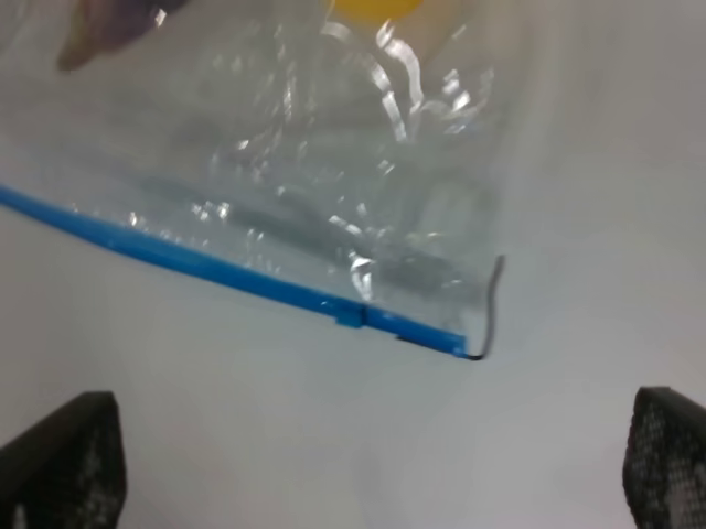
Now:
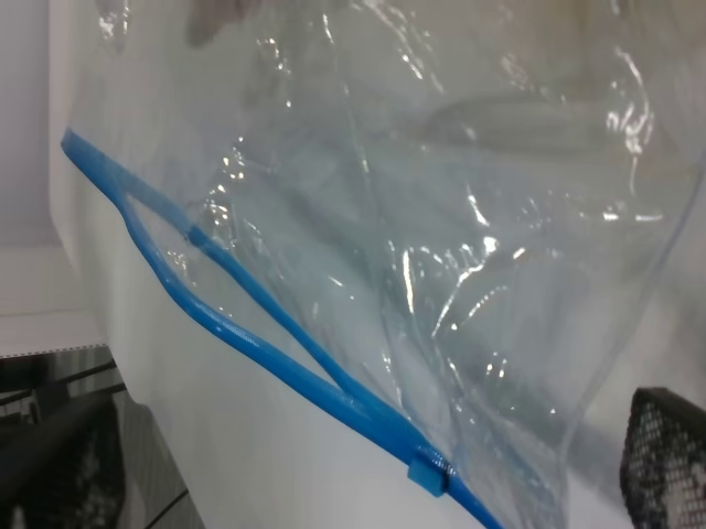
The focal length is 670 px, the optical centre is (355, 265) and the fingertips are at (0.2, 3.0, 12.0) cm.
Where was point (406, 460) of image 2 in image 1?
[332, 313]
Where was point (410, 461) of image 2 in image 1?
[336, 313]
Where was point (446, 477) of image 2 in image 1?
[364, 314]
